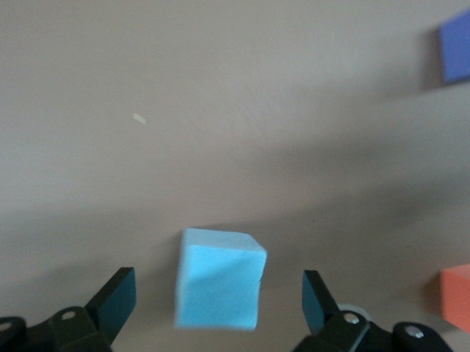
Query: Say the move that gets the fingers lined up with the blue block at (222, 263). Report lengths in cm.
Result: 0.1 centimetres to the right, then 0.3 centimetres up
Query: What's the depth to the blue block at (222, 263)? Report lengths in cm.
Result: About 19.1 centimetres
